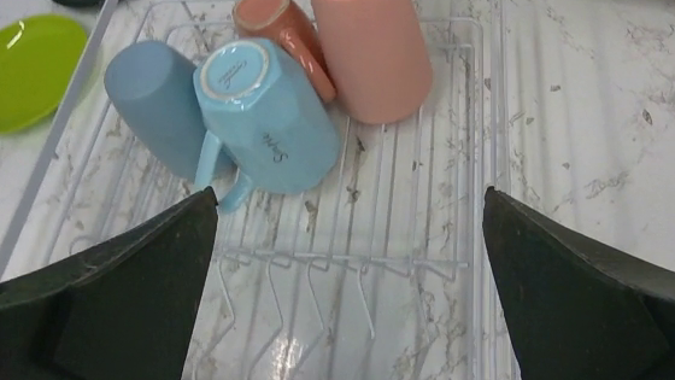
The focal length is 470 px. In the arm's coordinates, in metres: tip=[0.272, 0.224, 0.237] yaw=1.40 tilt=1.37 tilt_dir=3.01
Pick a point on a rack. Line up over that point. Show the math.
Rack: at (350, 302)
Spot straight below the gripper: (404, 312)
Error right in the picture ≈ -0.040 m
Error up in the picture ≈ 0.008 m
Picture right, in the arm's axes = (cos(yaw), sin(yaw)) = (cos(1.40), sin(1.40)) = (0.170, 0.985)
Picture up, in the arm's axes = (-sin(yaw), cos(yaw)) = (-0.985, 0.170)
Move = error right * picture right + error up * picture up = -0.040 * (0.170, 0.985) + 0.008 * (-0.985, 0.170) = (-0.015, -0.038) m
Target = tip + move = (0.272, 0.224) + (-0.015, -0.038) = (0.257, 0.186) m
Length of the move = sqrt((-0.015)^2 + (-0.038)^2) = 0.041 m
Lined up before the move (within 0.02 m)? 0.041 >= 0.02, so no
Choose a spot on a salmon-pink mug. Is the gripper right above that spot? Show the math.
Salmon-pink mug: at (376, 57)
Spot straight below the gripper: (404, 312)
Error right in the picture ≈ -0.002 m
Error up in the picture ≈ 0.148 m
Picture right, in the arm's axes = (cos(yaw), sin(yaw)) = (cos(1.40), sin(1.40)) = (0.170, 0.985)
Picture up, in the arm's axes = (-sin(yaw), cos(yaw)) = (-0.985, 0.170)
Move = error right * picture right + error up * picture up = -0.002 * (0.170, 0.985) + 0.148 * (-0.985, 0.170) = (-0.146, 0.023) m
Target = tip + move = (0.272, 0.224) + (-0.146, 0.023) = (0.126, 0.247) m
Length of the move = sqrt((-0.146)^2 + 0.023^2) = 0.148 m
Lined up (within 0.02 m)? 0.148 >= 0.02, so no
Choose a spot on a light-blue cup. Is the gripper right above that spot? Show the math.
Light-blue cup: at (264, 112)
Spot straight below the gripper: (404, 312)
Error right in the picture ≈ -0.070 m
Error up in the picture ≈ 0.099 m
Picture right, in the arm's axes = (cos(yaw), sin(yaw)) = (cos(1.40), sin(1.40)) = (0.170, 0.985)
Picture up, in the arm's axes = (-sin(yaw), cos(yaw)) = (-0.985, 0.170)
Move = error right * picture right + error up * picture up = -0.070 * (0.170, 0.985) + 0.099 * (-0.985, 0.170) = (-0.109, -0.052) m
Target = tip + move = (0.272, 0.224) + (-0.109, -0.052) = (0.163, 0.172) m
Length of the move = sqrt((-0.109)^2 + (-0.052)^2) = 0.121 m
Lined up (within 0.02 m)? 0.121 >= 0.02, so no
